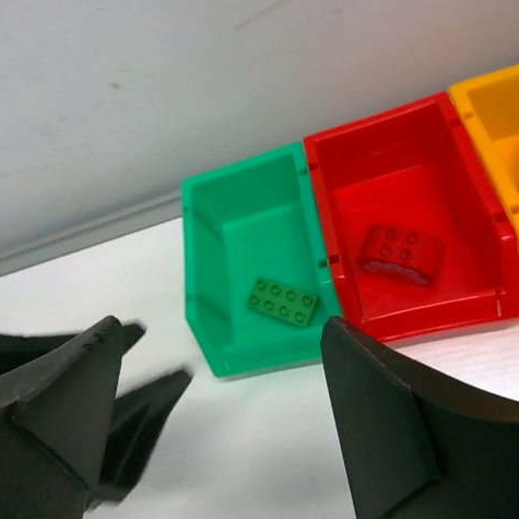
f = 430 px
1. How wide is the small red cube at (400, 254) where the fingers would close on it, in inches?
1.7in
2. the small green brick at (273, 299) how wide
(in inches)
1.3in
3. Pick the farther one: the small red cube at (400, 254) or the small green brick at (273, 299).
the small green brick
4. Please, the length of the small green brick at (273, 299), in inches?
2.4in
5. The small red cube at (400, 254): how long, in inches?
2.4in
